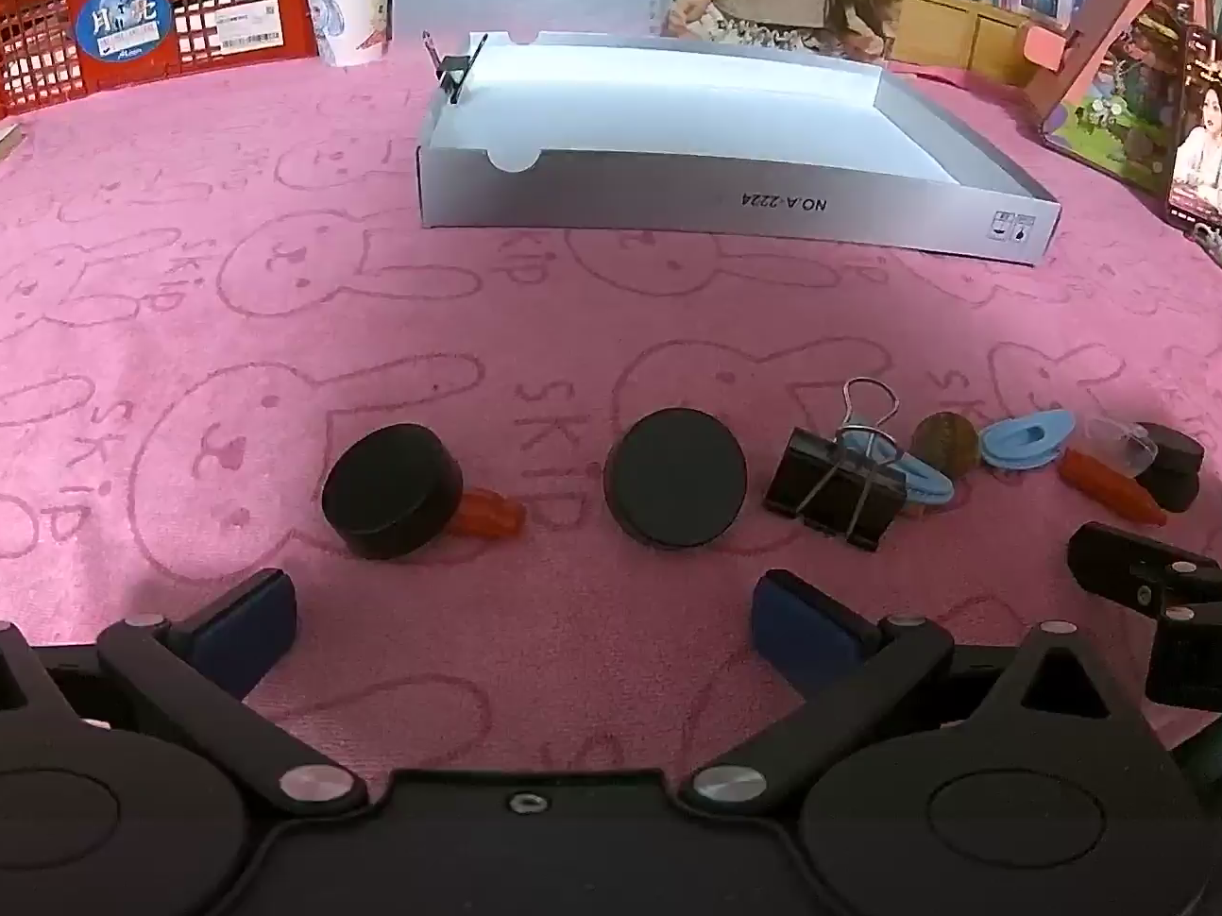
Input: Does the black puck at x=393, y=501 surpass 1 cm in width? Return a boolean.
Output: True
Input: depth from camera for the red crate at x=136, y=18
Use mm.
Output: 492 mm or so.
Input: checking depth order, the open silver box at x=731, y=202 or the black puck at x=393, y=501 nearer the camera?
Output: Closer: the black puck
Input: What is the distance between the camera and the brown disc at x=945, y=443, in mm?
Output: 173 mm, roughly.
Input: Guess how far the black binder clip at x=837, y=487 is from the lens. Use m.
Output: I'd estimate 0.158 m.
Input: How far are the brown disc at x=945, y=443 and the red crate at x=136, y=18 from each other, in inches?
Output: It comes to 26.5 in.
